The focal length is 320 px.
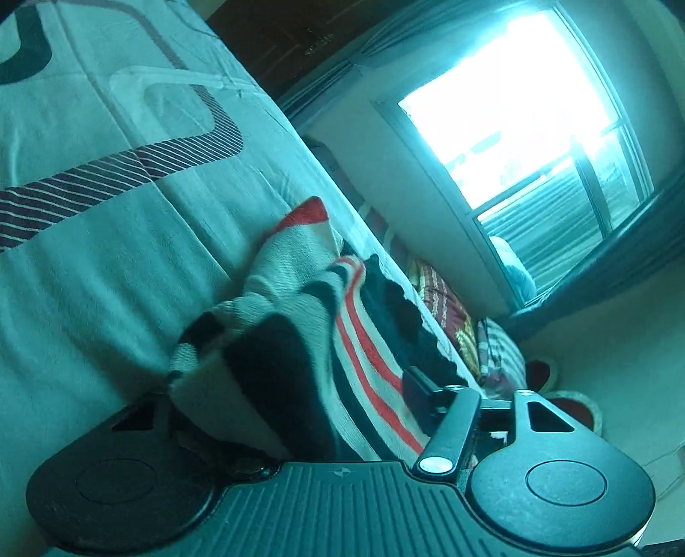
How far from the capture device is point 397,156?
165.9cm

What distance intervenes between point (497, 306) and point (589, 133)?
1.392m

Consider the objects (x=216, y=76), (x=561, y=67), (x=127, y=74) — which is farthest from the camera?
(x=561, y=67)

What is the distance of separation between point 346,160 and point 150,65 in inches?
65.97

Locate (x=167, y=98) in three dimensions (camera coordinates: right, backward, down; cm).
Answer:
(-11.3, -15.2, -12.8)

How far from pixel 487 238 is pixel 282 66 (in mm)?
1625

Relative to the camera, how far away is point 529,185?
165.5 centimetres

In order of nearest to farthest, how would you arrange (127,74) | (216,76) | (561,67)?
1. (127,74)
2. (216,76)
3. (561,67)

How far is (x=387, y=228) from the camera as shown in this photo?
1.794 meters

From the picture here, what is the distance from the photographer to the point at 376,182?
174.1 centimetres

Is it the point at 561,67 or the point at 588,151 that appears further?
the point at 588,151

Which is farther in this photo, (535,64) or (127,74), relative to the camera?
(535,64)

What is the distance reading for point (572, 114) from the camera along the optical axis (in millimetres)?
1382

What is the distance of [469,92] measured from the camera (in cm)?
150.8

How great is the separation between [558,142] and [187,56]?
214.9 cm

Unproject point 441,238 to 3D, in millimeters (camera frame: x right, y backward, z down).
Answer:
(593, -1851, -365)

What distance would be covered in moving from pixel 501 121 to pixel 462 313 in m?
1.216

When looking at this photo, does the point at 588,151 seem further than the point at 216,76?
Yes

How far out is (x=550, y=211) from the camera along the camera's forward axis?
2.810 metres

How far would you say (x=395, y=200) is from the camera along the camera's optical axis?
5.840ft

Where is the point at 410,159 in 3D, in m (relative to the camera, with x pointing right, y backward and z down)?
(0.377, -1.661, -0.784)

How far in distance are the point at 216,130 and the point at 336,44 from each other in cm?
175.6

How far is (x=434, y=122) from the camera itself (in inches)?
64.92
